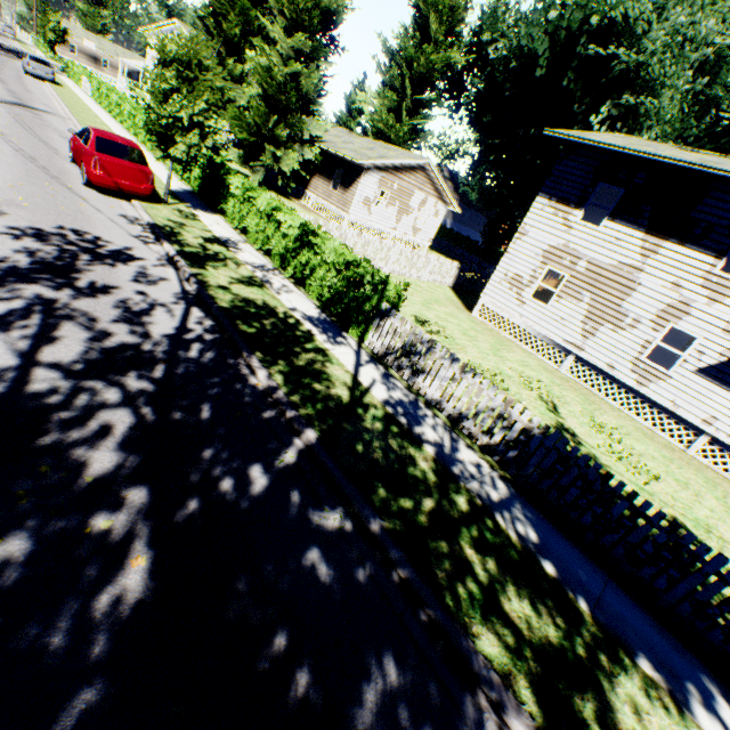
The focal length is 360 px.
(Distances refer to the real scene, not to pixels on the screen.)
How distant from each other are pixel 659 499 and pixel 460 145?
202 feet

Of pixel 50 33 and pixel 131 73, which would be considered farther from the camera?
pixel 131 73

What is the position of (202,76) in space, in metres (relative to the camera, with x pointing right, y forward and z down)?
(-5.13, 11.52, -9.09)

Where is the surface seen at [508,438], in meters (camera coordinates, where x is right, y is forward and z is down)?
(2.73, 6.96, 1.40)

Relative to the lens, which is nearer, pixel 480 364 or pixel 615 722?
pixel 615 722

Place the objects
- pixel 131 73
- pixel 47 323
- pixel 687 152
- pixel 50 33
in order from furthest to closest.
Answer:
1. pixel 131 73
2. pixel 50 33
3. pixel 687 152
4. pixel 47 323

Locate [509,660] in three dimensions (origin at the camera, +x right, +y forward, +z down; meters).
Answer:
(1.50, 3.79, 3.07)

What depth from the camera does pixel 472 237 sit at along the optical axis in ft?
252

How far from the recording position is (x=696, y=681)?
4.51 metres

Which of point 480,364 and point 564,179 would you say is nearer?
point 480,364

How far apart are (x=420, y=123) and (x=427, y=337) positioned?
101 feet

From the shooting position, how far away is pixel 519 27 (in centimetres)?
2928

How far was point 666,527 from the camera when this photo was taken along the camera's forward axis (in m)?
5.32

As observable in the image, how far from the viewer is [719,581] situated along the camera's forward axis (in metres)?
4.94

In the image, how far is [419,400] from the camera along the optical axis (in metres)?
8.00

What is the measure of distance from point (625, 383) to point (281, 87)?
27665 millimetres

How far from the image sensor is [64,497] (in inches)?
139

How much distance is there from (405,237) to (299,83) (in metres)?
13.3

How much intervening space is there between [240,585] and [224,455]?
5.53 ft

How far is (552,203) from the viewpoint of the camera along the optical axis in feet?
51.6

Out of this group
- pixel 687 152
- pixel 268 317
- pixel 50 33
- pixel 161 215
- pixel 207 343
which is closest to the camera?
pixel 207 343

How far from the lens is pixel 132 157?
1195 cm

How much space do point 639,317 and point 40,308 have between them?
17.4m
